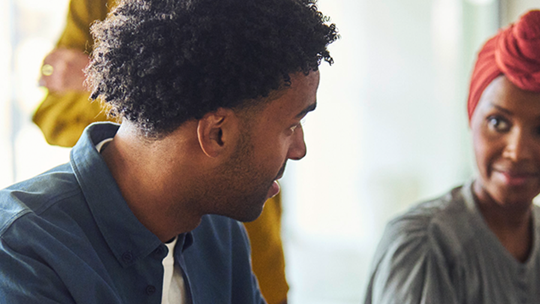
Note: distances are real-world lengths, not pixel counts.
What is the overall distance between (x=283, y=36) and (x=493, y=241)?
73 centimetres

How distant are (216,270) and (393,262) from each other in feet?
1.32

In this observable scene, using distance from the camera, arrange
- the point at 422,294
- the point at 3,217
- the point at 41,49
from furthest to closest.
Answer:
the point at 41,49
the point at 422,294
the point at 3,217

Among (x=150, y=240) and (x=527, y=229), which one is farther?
(x=527, y=229)

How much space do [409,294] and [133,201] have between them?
581mm

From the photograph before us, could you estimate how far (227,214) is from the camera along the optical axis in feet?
4.36

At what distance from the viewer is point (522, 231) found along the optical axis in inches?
73.7

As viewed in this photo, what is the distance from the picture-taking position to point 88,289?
3.91 ft

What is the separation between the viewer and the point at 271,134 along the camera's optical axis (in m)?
1.29

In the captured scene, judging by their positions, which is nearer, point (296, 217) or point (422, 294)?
point (422, 294)

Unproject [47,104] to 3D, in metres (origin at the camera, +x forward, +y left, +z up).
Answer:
(2.09, 0.45, 0.10)

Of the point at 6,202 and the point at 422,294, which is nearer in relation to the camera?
the point at 6,202

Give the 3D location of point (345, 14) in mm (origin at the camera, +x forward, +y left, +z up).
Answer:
(6465, -478, 869)

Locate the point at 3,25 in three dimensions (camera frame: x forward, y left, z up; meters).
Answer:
(6.20, 1.59, 0.76)

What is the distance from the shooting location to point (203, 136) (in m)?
1.27

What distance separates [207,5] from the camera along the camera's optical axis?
4.09 ft

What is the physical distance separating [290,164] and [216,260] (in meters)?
4.95

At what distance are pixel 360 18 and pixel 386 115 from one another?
0.65 meters

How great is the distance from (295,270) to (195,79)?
5474mm

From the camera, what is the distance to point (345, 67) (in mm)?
6393

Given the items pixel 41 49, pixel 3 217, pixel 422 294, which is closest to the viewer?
pixel 3 217

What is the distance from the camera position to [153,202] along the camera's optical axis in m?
1.32

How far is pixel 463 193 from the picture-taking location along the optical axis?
6.12ft
